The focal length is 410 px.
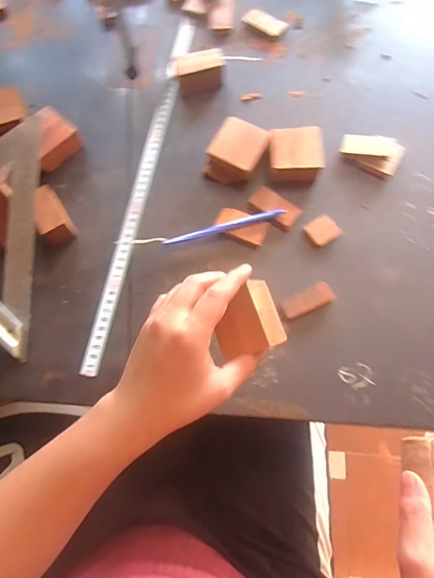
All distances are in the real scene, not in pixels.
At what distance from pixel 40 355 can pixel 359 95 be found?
1.623ft

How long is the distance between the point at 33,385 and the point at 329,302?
1.030 ft

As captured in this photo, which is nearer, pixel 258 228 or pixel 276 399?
pixel 276 399

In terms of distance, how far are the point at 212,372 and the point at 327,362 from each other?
14.7cm

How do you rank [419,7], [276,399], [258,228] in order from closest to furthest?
1. [276,399]
2. [258,228]
3. [419,7]

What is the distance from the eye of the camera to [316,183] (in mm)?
481

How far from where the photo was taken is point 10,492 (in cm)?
32.5

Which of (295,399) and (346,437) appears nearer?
(295,399)

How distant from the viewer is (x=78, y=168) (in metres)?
0.50

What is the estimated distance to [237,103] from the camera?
0.52 meters

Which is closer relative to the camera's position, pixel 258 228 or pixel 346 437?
pixel 258 228

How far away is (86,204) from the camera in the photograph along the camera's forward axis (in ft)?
1.55

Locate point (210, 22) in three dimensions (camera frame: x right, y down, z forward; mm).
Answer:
(-8, -368, 560)

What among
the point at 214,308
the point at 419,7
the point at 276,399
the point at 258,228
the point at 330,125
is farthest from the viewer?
the point at 419,7

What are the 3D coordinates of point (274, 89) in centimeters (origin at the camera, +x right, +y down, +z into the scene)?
(7.5, -25.8, 52.5)

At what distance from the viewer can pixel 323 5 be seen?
0.58 m

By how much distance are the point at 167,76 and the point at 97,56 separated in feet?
0.34

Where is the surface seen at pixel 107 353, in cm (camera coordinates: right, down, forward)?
(-11.5, 6.8, 42.8)

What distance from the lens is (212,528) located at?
47.8cm

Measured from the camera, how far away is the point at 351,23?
0.56m

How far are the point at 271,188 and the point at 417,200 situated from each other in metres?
0.17

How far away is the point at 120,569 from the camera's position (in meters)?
0.42

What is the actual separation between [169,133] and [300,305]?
10.66 inches
